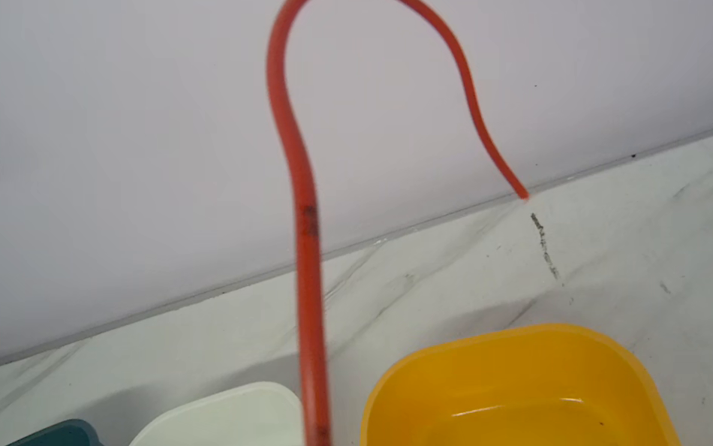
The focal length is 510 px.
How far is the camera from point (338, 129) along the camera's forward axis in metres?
0.455

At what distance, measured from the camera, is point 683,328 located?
0.346 meters

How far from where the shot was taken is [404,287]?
1.504 feet

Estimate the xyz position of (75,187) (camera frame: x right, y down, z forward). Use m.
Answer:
(-0.283, -0.033, 0.492)

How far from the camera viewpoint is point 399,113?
44.6 cm

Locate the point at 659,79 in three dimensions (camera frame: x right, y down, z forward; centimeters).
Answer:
(24.8, -11.0, 43.4)

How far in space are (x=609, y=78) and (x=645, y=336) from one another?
19.9cm

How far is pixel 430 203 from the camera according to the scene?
512 mm

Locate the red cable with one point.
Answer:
(303, 235)

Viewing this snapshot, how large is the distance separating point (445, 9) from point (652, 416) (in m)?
0.286

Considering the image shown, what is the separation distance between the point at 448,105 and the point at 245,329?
0.917ft

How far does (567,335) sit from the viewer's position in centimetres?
30.6

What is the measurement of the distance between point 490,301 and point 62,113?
40.0 centimetres

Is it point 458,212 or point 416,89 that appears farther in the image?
point 458,212

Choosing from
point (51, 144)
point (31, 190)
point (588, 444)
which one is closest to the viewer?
point (588, 444)

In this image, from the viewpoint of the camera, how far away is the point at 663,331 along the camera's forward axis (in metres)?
0.349

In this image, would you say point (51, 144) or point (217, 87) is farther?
point (51, 144)

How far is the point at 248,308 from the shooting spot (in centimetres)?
52.1
